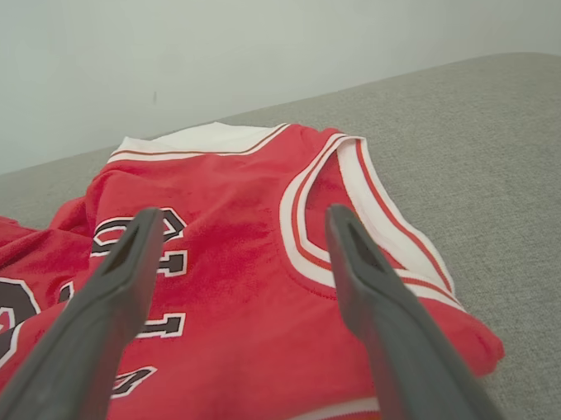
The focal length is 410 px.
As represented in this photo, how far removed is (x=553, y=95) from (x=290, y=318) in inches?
12.35

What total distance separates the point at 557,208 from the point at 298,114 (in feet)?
0.809

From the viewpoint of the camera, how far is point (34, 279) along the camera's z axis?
238 mm

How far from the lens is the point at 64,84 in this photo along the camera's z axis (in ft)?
1.929

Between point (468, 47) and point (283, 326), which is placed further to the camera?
point (468, 47)

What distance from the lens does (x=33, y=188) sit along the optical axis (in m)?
0.396

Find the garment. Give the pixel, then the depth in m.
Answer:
[225, 269], 0.225 m

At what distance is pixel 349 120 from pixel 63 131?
0.483 meters

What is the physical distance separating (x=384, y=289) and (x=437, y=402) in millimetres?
25

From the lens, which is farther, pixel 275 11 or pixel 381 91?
pixel 275 11

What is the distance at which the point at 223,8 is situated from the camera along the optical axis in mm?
553

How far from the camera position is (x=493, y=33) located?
23.37 inches

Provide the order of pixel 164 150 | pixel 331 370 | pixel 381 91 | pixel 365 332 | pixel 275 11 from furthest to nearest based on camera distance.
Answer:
pixel 275 11 → pixel 381 91 → pixel 164 150 → pixel 331 370 → pixel 365 332

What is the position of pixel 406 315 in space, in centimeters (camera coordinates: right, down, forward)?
(2.4, 2.0, 7.8)

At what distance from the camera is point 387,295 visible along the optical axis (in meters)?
0.082

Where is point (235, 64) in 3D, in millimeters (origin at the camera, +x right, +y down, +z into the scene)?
(-66, -215, 593)

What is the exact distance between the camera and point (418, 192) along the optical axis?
0.865ft

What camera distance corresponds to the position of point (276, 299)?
8.03 inches
